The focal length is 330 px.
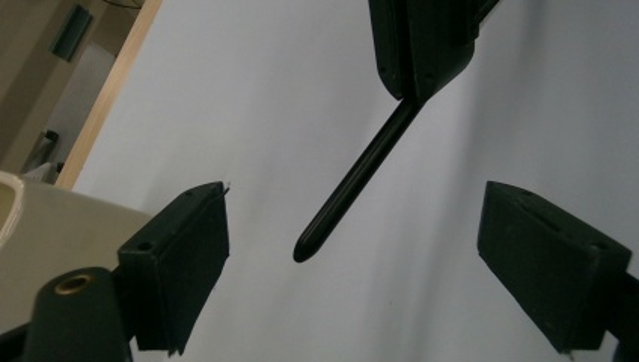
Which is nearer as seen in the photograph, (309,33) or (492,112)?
(492,112)

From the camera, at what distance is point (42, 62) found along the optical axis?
44.74 inches

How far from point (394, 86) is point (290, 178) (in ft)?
0.426

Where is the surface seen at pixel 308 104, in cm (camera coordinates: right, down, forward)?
(-0.8, -5.7, 24.7)

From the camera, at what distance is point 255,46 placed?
30.1 cm

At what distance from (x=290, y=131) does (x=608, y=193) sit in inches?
7.34

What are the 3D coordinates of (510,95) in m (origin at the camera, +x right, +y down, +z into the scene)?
(0.107, -0.047, 0.181)

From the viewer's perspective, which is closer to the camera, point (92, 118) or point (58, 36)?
point (92, 118)

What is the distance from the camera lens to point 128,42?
471 mm

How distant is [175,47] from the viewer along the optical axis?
364 millimetres

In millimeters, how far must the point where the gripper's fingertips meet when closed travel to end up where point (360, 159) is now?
15

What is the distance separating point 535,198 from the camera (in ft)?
0.266

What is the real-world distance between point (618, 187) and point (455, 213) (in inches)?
2.72

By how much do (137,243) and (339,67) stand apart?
0.696 feet

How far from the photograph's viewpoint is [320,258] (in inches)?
7.83

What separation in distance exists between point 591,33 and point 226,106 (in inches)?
10.06

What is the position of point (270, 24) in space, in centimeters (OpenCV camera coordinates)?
(-4.5, -14.4, 30.2)

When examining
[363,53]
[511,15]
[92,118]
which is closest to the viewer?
[511,15]

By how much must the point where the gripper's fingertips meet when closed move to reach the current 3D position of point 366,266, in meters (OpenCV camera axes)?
(0.017, 0.042, 0.072)

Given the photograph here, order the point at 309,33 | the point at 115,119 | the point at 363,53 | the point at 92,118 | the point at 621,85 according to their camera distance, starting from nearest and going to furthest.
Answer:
the point at 621,85 < the point at 363,53 < the point at 309,33 < the point at 115,119 < the point at 92,118

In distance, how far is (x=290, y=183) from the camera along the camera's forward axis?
0.229 m

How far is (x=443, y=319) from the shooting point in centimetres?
15.8

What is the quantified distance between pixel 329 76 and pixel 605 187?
0.178 meters

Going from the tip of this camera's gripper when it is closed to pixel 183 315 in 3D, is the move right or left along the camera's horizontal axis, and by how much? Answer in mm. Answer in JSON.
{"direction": "left", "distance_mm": 41}

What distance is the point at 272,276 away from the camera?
210 mm

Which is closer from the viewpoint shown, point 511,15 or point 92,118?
point 511,15

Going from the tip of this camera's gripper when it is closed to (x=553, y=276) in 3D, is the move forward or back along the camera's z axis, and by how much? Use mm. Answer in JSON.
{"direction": "back", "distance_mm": 44}
